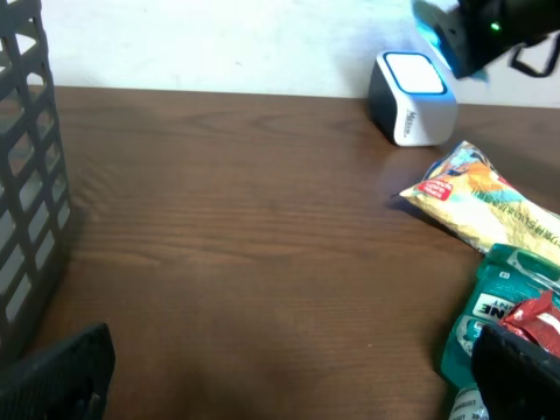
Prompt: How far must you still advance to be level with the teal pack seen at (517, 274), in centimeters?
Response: Approx. 15.9 centimeters.

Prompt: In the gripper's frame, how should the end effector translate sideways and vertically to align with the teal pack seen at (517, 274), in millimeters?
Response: It's 169 millimeters to the right and 93 millimeters down in the gripper's frame.

